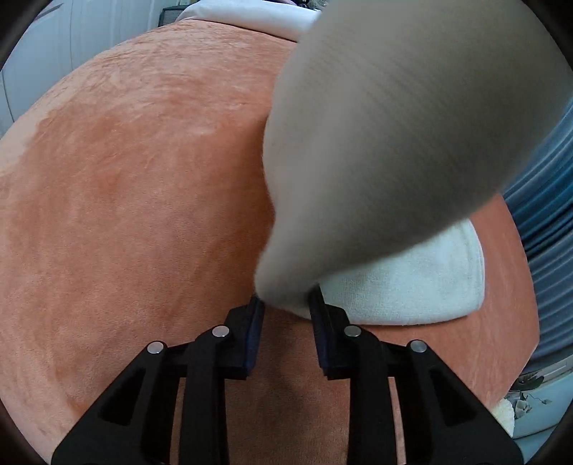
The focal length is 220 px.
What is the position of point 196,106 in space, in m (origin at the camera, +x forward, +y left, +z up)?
(0.202, 0.100, 0.141)

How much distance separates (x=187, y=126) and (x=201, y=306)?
169 mm

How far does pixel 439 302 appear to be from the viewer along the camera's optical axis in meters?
0.168

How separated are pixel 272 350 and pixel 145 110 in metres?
0.255

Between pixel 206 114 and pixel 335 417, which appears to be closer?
pixel 335 417

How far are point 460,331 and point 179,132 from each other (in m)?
0.374

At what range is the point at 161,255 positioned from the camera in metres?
0.123

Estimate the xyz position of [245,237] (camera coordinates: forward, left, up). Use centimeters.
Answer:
(15.2, 2.8, -0.3)

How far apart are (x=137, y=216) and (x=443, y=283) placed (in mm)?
277

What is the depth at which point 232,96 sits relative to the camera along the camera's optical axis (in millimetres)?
233

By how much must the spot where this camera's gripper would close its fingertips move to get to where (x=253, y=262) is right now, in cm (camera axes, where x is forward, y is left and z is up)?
(1.5, 2.1, 1.5)

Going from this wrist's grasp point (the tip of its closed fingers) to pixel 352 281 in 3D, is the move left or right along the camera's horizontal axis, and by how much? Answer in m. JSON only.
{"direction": "right", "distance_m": 0.048}

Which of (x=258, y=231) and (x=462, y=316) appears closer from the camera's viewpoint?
(x=258, y=231)

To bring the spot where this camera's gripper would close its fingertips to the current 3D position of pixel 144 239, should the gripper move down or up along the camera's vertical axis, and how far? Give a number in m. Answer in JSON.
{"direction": "up", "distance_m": 0.030}

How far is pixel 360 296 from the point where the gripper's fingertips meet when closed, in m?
0.055

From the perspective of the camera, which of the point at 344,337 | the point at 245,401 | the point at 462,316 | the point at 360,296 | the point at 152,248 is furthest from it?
the point at 462,316

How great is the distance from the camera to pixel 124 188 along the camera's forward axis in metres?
0.131

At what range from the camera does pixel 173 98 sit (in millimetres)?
197

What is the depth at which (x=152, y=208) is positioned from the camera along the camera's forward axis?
0.135 metres

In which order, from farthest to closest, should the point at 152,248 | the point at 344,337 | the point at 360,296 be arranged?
the point at 360,296 → the point at 152,248 → the point at 344,337

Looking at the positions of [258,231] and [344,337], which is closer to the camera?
[344,337]

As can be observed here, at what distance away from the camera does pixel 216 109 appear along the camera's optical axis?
0.211 m

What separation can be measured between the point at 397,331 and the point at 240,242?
0.476ft

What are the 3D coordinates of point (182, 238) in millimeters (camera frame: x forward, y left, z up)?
(134, 68, -4)

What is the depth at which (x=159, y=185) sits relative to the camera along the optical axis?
0.474ft

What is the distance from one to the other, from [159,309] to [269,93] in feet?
0.955

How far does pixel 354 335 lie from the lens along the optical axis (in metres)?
0.075
